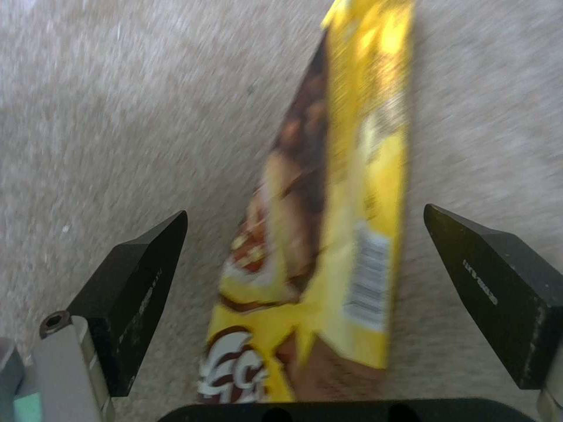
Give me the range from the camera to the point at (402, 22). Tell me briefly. It's about 135 mm away.
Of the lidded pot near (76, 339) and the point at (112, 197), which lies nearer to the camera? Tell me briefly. No lidded pot in view, so I can't say.
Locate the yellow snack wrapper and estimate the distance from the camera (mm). (328, 234), 112 mm
